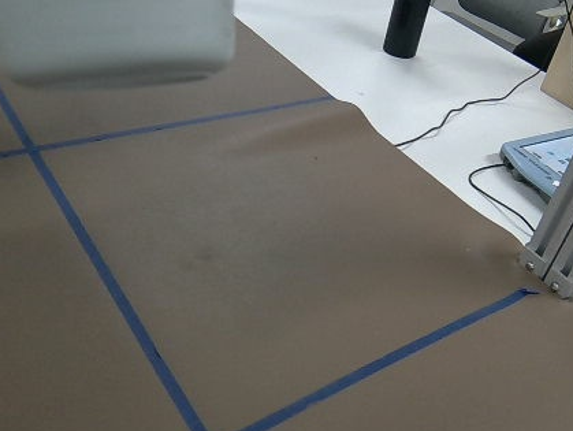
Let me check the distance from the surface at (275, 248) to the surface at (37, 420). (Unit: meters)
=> Around 0.26 m.
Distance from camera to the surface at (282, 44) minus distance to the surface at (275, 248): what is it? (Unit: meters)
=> Around 0.64 m.
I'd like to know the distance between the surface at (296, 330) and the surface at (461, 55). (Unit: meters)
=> Around 1.01 m.
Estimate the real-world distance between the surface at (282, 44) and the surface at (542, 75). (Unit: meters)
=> Around 0.57 m.
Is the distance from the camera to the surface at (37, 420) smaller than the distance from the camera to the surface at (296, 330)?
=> Yes.
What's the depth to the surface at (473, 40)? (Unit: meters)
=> Around 1.44 m.
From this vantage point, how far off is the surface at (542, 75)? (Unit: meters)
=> Around 1.34 m.
